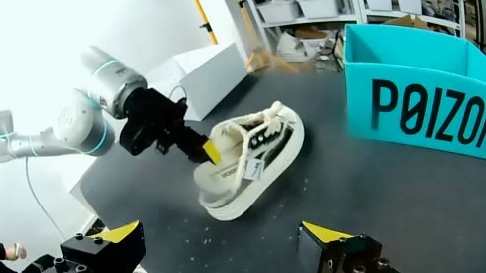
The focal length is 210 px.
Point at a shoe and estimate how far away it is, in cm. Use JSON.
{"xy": [257, 145], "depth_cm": 32.6}
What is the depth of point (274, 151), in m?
0.347
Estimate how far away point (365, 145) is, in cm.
32.5
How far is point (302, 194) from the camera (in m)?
0.316
